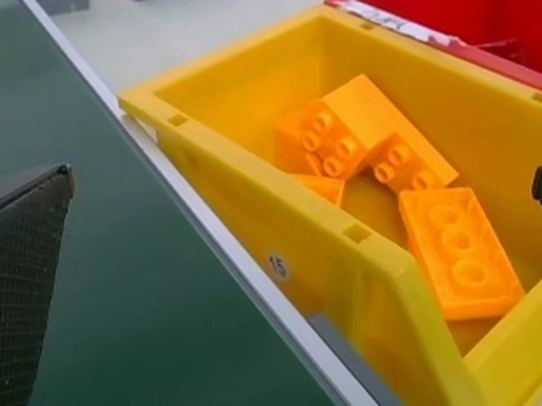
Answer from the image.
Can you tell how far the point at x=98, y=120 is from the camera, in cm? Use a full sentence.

The z-distance from the camera to the point at x=98, y=120 is 26.5 cm.

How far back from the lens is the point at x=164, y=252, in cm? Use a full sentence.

Along the camera's viewing axis, the point at x=164, y=252 is 20.7 cm out.

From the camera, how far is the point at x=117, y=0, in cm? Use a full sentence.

The range from the camera to the point at x=117, y=0 is 52.7 cm.

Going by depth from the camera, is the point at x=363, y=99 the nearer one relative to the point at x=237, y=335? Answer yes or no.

no

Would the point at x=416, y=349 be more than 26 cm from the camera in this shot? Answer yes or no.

no

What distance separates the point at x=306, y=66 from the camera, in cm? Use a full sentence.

The point at x=306, y=66 sits 32.8 cm from the camera.

